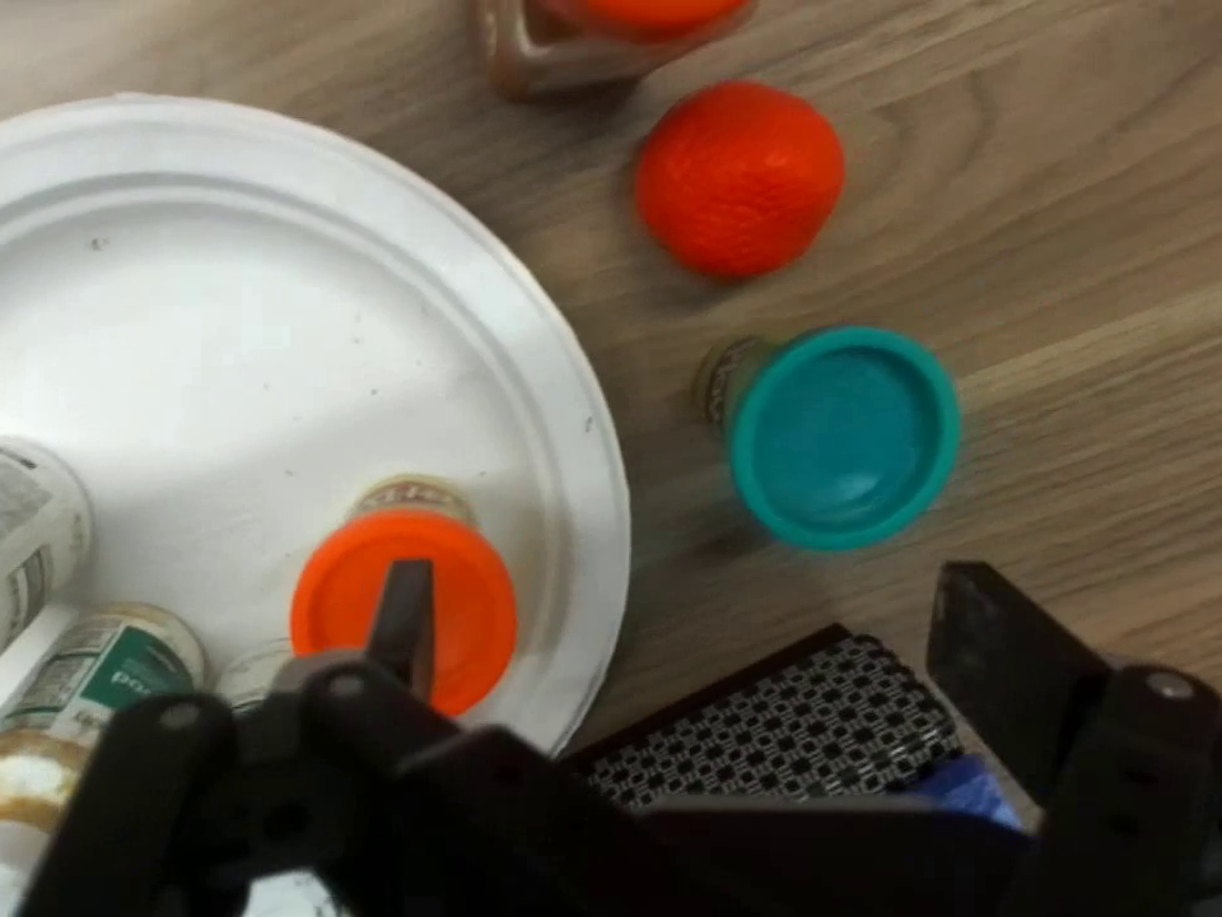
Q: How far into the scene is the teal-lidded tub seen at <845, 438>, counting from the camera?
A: 0.212 meters.
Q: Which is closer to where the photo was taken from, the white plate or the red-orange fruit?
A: The red-orange fruit.
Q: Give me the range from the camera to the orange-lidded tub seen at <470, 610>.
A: 0.209 meters.
